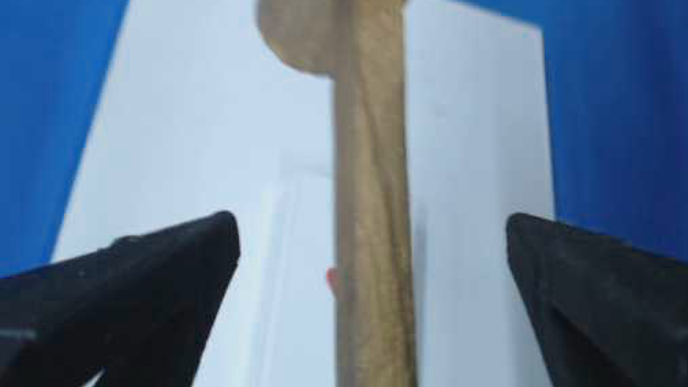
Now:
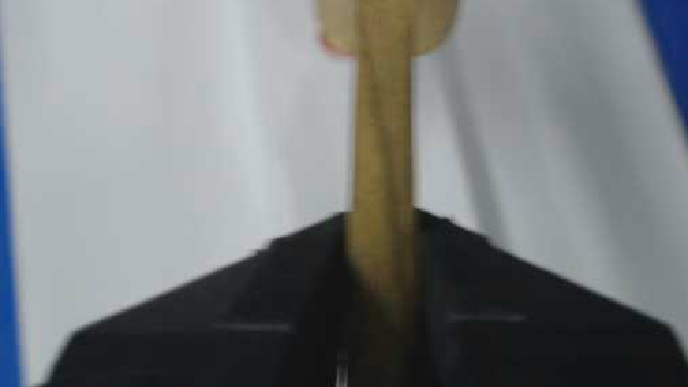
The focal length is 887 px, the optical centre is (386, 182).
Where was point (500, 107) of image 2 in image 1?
out of view
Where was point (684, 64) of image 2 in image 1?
out of view
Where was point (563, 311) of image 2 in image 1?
on the gripper
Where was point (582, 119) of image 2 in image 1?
out of view
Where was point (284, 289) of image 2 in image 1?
on the gripper
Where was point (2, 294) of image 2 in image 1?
out of view
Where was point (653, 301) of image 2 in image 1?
out of view
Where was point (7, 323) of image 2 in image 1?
out of view
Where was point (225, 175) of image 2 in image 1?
out of view
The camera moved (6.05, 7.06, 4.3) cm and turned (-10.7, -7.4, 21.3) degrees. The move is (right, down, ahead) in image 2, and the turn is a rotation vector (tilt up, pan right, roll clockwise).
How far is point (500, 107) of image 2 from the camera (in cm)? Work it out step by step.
Same point in image 1: out of view, so can't triangulate
Estimated depth ≈ 30.6 cm
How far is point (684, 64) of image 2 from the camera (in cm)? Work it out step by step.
Same point in image 1: out of view, so can't triangulate
Estimated depth ≈ 31.9 cm
